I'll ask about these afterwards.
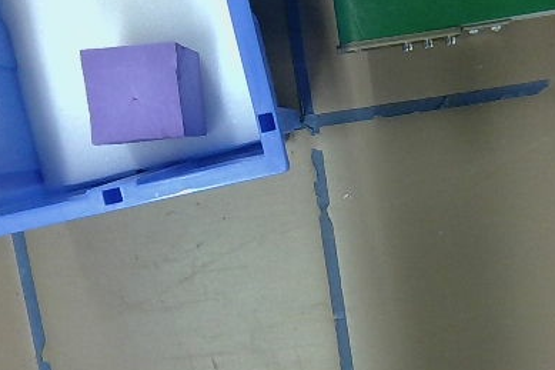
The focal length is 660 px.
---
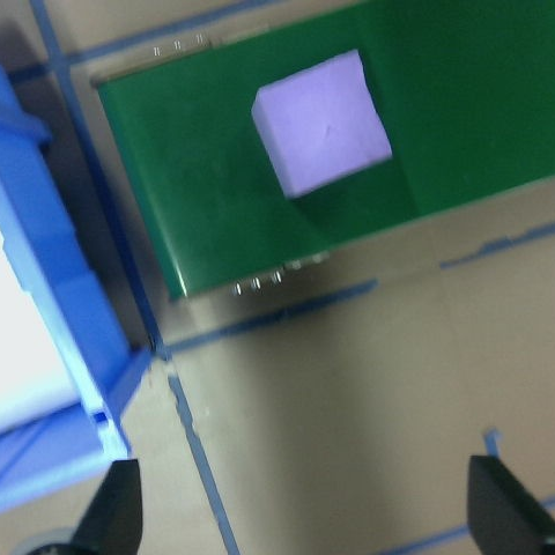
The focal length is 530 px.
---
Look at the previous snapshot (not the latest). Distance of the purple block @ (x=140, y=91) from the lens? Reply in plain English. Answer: Roughly 41.1 centimetres.
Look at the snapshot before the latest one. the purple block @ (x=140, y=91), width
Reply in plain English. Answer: Around 7.4 centimetres, I'd say.
